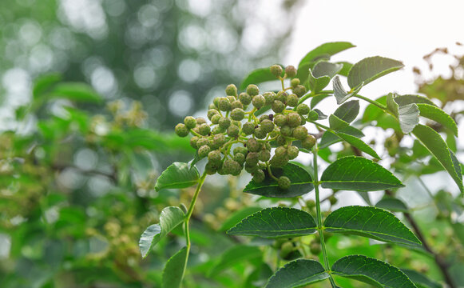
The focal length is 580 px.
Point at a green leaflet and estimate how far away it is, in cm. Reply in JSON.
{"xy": [370, 225], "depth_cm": 23.9}
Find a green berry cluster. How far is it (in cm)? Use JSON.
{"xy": [251, 130], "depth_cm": 25.0}
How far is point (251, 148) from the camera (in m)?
0.25
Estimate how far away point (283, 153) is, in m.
0.24
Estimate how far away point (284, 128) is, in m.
0.24
